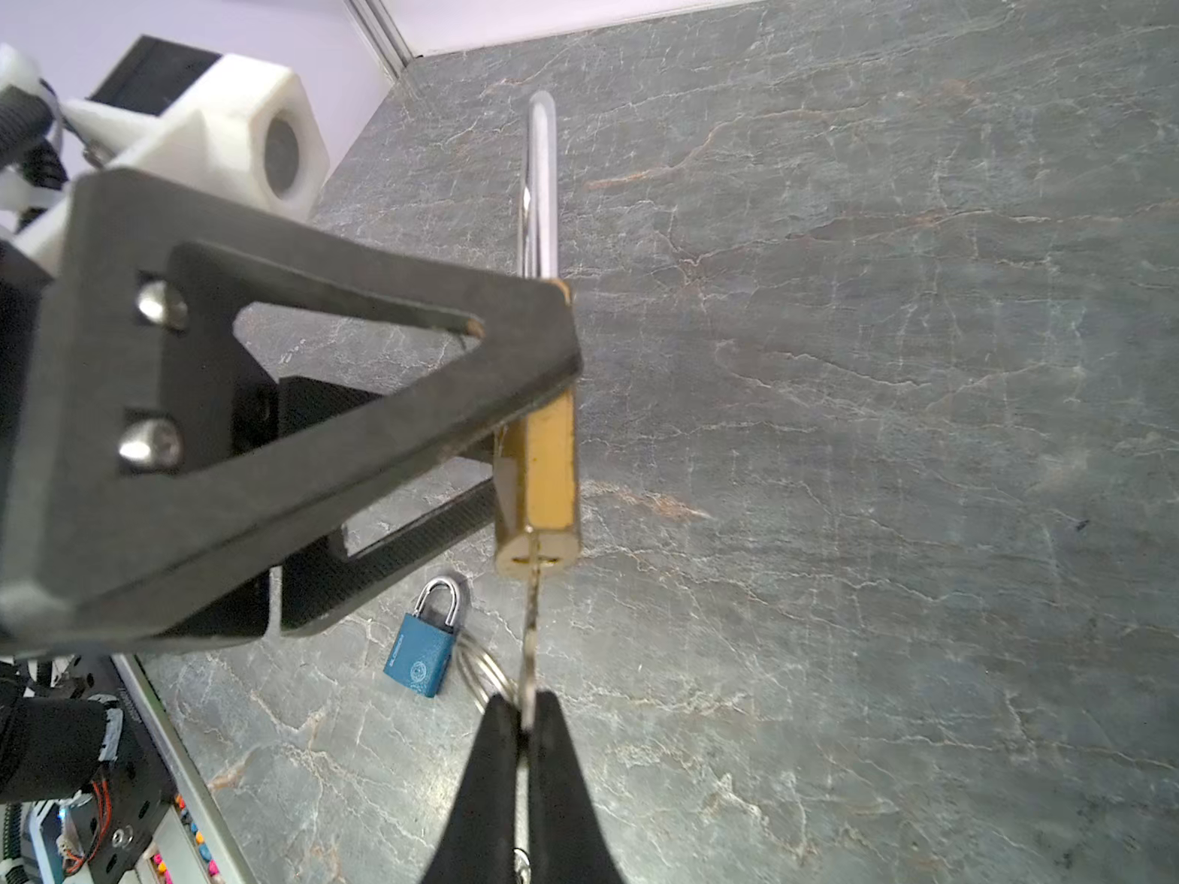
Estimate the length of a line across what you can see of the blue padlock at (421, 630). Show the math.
True span ≈ 3.5 cm
Endpoints: (402, 623), (454, 644)
Apparent span = √((454 − 402)² + (644 − 623)²) = 56 px
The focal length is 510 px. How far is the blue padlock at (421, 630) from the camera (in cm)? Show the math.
Distance = focal length × true span / apparent span = 510 × 3.5 / 56 = 31.9 cm
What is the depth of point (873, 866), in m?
0.192
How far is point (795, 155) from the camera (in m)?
0.344
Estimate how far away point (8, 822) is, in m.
0.400
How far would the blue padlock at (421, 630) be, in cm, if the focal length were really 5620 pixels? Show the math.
Distance = focal length × true span / apparent span = 5620 × 3.5 / 56 = 351.2 cm
